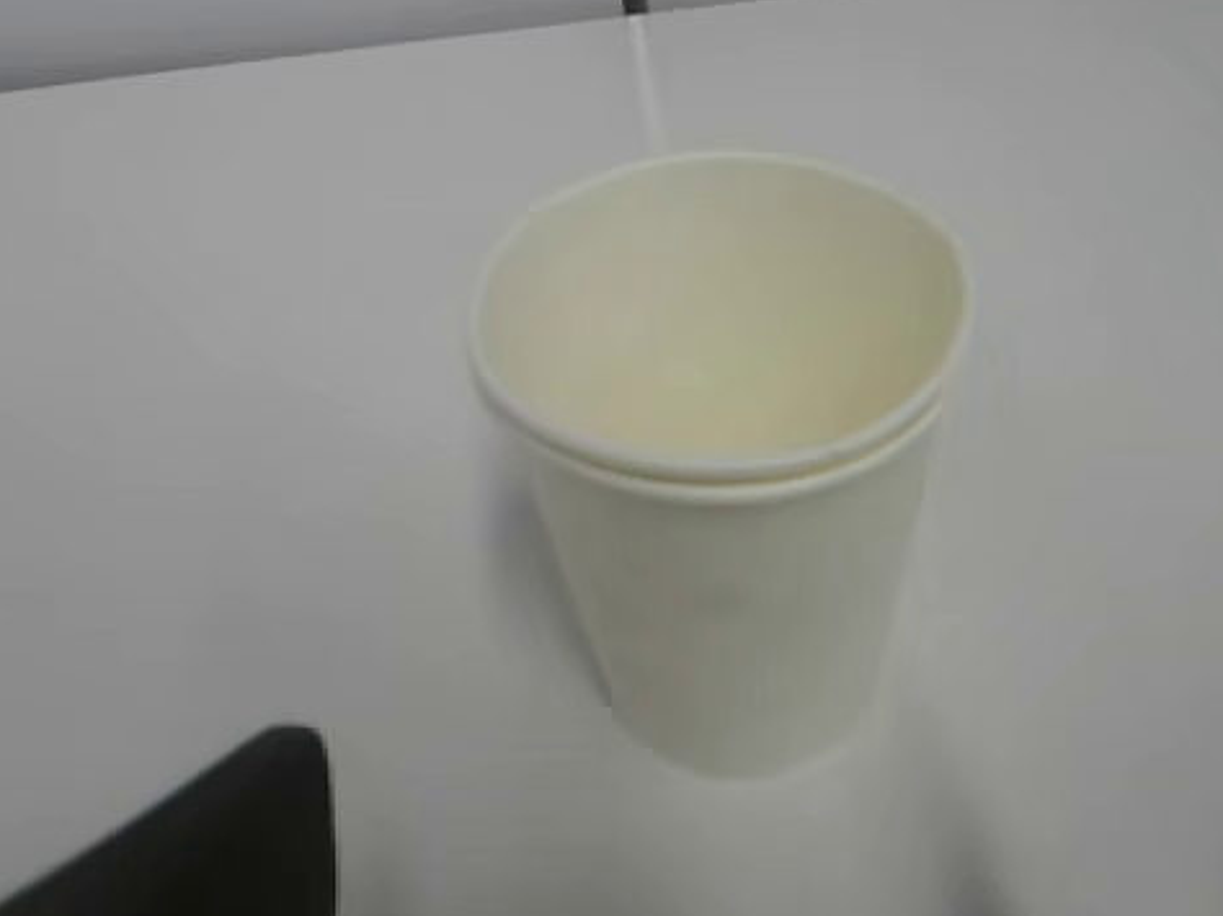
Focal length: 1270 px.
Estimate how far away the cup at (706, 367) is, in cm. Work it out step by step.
Actual span: about 9.2 cm
Endpoints: (619, 718), (760, 155)
Apparent span = sqrt((760 - 619)^2 + (718 - 155)^2) = 580 px
Depth = focal length * actual span / apparent span = 1270 * 9.2 / 580 = 20.1 cm
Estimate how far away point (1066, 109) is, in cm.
36.2
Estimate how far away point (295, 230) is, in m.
0.325
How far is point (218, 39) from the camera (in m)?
0.402
